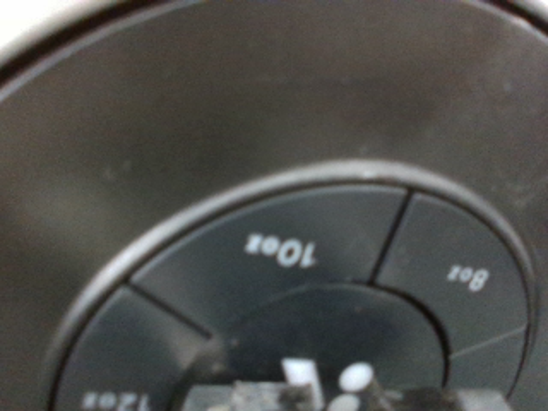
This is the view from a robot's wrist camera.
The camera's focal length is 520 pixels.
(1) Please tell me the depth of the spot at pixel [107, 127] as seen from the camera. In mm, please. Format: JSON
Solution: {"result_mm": 47}
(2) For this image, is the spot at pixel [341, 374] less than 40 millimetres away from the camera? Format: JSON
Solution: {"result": false}
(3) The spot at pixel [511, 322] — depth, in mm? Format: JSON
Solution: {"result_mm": 75}
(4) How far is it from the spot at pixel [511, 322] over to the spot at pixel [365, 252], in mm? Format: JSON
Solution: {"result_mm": 28}
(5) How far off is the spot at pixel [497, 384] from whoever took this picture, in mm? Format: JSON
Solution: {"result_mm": 80}
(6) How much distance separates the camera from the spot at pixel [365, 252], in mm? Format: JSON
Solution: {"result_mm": 61}
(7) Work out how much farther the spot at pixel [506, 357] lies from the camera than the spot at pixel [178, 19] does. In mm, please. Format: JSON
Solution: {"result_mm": 33}
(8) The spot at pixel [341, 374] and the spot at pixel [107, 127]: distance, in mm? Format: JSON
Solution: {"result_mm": 44}
